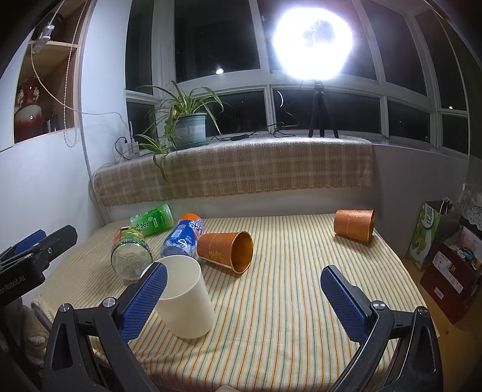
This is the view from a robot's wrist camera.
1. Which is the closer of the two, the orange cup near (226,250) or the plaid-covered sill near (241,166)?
The orange cup
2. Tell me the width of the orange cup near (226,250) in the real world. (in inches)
2.3 inches
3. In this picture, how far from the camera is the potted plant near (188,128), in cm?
56.3 centimeters
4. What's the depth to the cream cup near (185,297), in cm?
16.5 centimeters
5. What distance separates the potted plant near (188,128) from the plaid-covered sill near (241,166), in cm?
25.4 centimeters
